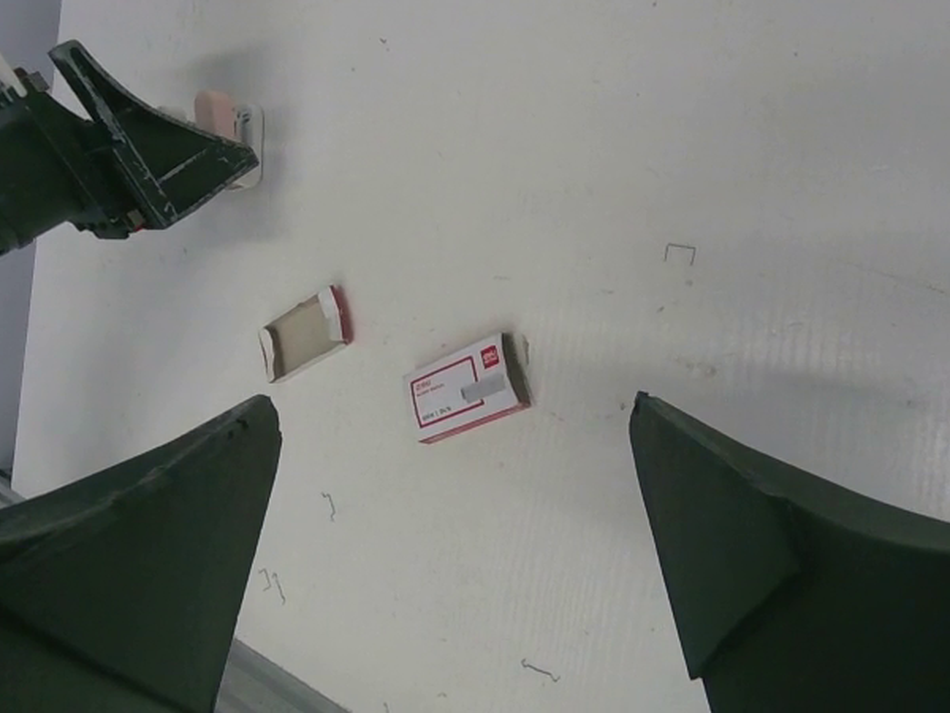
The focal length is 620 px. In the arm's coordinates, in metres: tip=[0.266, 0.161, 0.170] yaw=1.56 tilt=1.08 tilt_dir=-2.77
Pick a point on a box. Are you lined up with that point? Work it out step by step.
Box: pixel (475, 387)
Spot straight below the gripper: (655, 399)
Gap right in the picture ≈ -0.086 m
Gap up in the picture ≈ 0.005 m
Picture right, in the arm's axes = (cos(yaw), sin(yaw)) = (cos(1.56), sin(1.56)) = (0.011, 1.000)
Picture up, in the arm's axes = (-sin(yaw), cos(yaw)) = (-1.000, 0.011)
Move = gap right × picture right + gap up × picture up = -0.086 × (0.011, 1.000) + 0.005 × (-1.000, 0.011) = (-0.006, -0.086) m
Goal = tip + move = (0.266, 0.161) + (-0.006, -0.086) = (0.260, 0.075) m
Length of the move = √((-0.006)² + (-0.086)²) = 0.086 m
Lined up (within 0.02 m)? 0.086 ≥ 0.02, so no
